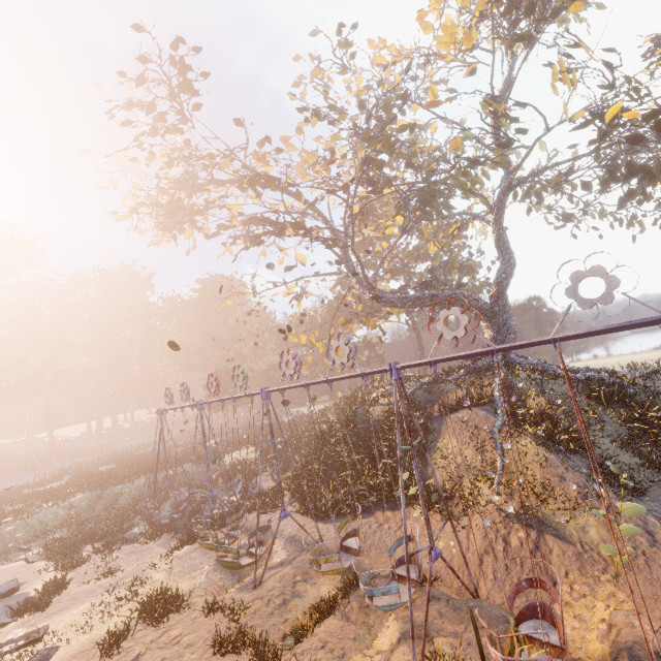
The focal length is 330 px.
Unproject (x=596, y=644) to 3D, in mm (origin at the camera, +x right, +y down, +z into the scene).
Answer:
(5891, 6966, 7320)

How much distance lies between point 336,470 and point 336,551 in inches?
225

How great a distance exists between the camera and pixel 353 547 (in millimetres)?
11383

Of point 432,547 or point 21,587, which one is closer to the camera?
point 432,547

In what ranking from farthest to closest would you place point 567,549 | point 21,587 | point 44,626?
point 21,587 > point 44,626 > point 567,549

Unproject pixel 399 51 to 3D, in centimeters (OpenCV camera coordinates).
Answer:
(418, -1699, 2009)

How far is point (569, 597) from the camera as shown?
8.61 m

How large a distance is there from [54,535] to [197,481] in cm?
854

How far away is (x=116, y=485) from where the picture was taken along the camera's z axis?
983 inches

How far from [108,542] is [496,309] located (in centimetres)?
2489

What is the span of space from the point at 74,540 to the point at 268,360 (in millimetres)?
47034

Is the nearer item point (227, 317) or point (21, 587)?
point (21, 587)

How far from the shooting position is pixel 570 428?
540 inches

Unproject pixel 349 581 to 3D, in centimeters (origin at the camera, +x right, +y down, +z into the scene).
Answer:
(57, 745, 980)

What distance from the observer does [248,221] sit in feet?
80.5

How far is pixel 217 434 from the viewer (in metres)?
47.0

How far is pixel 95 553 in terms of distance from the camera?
15.6 m

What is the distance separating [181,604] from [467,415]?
526 inches

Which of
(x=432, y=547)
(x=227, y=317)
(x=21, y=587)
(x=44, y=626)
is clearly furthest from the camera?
(x=227, y=317)

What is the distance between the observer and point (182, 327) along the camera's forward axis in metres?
77.9

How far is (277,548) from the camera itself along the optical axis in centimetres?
1359

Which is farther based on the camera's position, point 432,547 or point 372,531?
point 372,531

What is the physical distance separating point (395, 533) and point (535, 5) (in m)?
29.1
